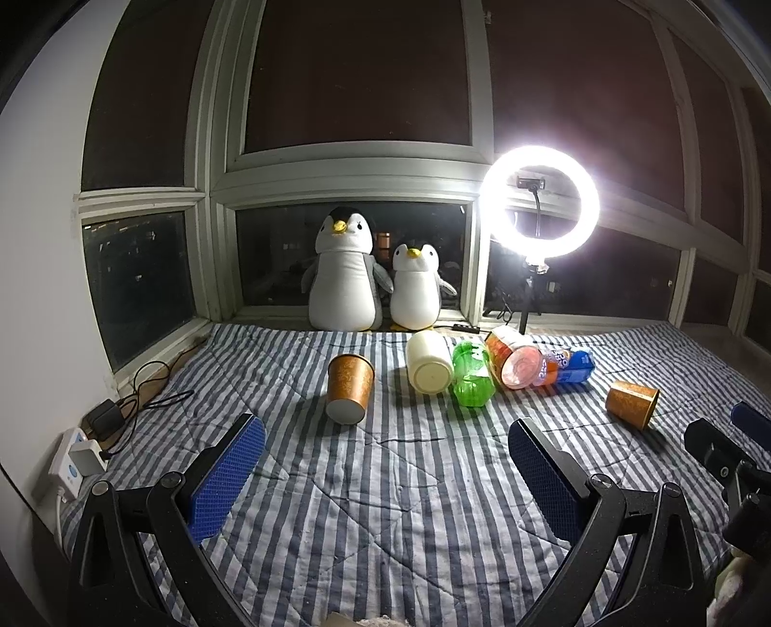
the green bottle grasp width: 54 millimetres
the striped quilt seen at <408, 514>–the green bottle seen at <472, 384> distance: 219 millimetres
further back: the green bottle or the striped quilt: The green bottle
